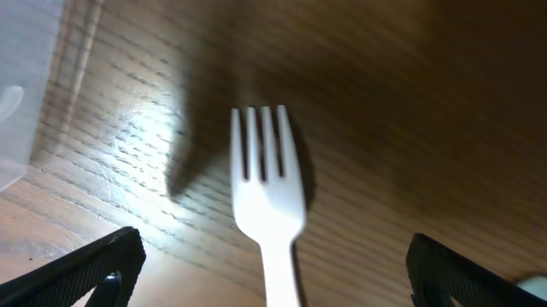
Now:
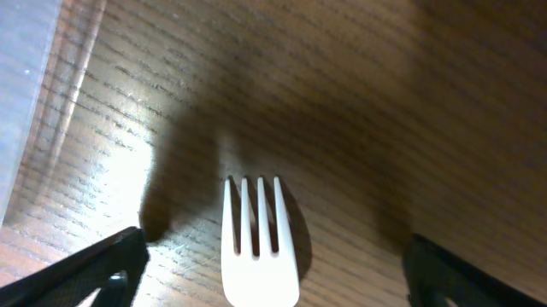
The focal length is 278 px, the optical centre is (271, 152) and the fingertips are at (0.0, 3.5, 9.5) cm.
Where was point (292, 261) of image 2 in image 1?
[298, 184]
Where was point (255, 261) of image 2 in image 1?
[263, 186]
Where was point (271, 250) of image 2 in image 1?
[278, 174]
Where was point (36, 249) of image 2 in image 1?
[57, 187]
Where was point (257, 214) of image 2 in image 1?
[264, 142]
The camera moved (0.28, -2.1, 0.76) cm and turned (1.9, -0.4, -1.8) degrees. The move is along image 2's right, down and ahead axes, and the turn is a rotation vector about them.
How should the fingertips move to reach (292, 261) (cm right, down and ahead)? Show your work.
Match in image 1: (298, 184)
Lens distortion: small
Without the rotation = (298, 184) rotated by (-1.9, 0.4, 1.8) degrees = (299, 194)
Parallax in y = 194 − 261 = -67 px
Pixels from centre = 194 − 152 = 42 px
Depth = (focal length × move down − pixels from centre × move ahead) / parallax = (278 × (-2.1) − 42 × 0.76) / (-67) = (-583.8 − 31.92) / (-67) = -615.72 / (-67) = 9.2 cm
Right of the camera = (x − centre x) × depth / focal length = (292 − 271) × 9.2 / 278 = 0.7 cm
Down from the camera = (y − centre y) × depth / focal length = (261 − 152) × 9.2 / 278 = 3.6 cm
Offset = (right, down, depth) − fingertips = (0.7, 3.6, 9.2) − (0.0, 3.5, 9.5) = (0.7, 0.1, -0.3) cm
If I closed now, would that point be between the fingertips? yes
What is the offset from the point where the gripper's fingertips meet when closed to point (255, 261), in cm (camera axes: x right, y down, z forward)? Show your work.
Match in image 1: (263, 186)
Lens distortion: small
Without the rotation = (263, 186) rotated by (-1.9, 0.4, 1.8) degrees = (264, 195)
Parallax in y = 195 − 261 = -66 px
Pixels from centre = 195 − 152 = 43 px
Depth = (focal length × move down − pixels from centre × move ahead) / parallax = (278 × (-2.1) − 43 × 0.76) / (-66) = (-583.8 − 32.68) / (-66) = -616.48 / (-66) = 9.3 cm
Right of the camera = (x − centre x) × depth / focal length = (255 − 271) × 9.3 / 278 = -0.5 cm
Down from the camera = (y − centre y) × depth / focal length = (261 − 152) × 9.3 / 278 = 3.6 cm
Offset = (right, down, depth) − fingertips = (-0.5, 3.6, 9.3) − (0.0, 3.5, 9.5) = (-0.5, 0.1, -0.2) cm
If I closed now, would that point be between the fingertips? yes
